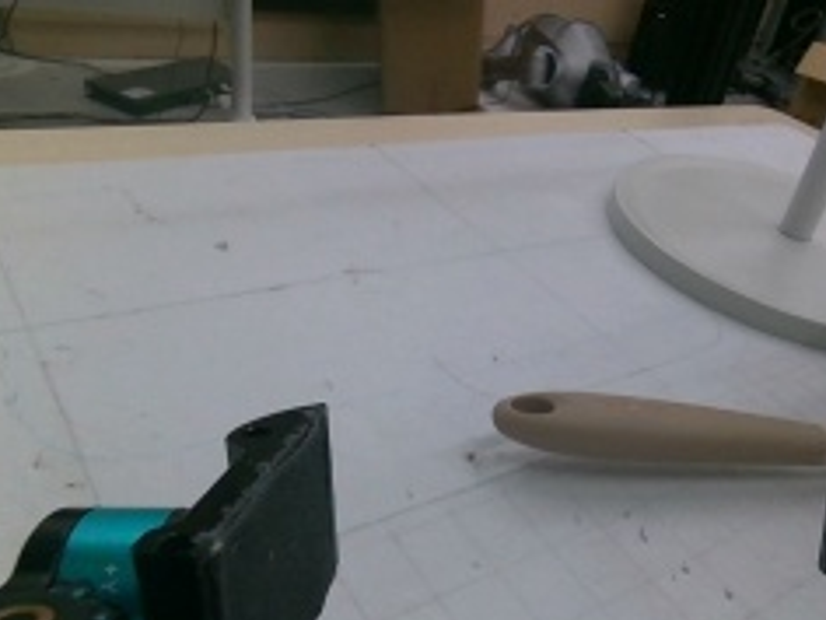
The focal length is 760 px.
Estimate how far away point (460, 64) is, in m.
2.174
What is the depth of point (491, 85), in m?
2.468
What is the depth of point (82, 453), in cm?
21.8
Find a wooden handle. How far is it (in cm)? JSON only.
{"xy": [607, 429], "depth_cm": 24.1}
